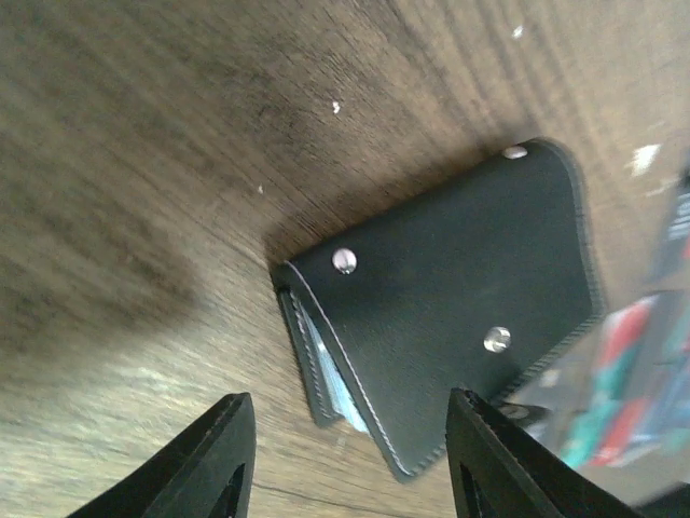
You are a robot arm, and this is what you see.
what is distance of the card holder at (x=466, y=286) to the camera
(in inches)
It's roughly 5.2 in from the lens.
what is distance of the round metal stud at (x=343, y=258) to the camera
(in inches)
It's roughly 4.4 in from the lens.
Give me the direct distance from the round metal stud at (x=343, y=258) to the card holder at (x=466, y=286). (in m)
The distance is about 0.043 m.
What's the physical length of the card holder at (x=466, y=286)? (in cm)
It's 11.3 cm long.
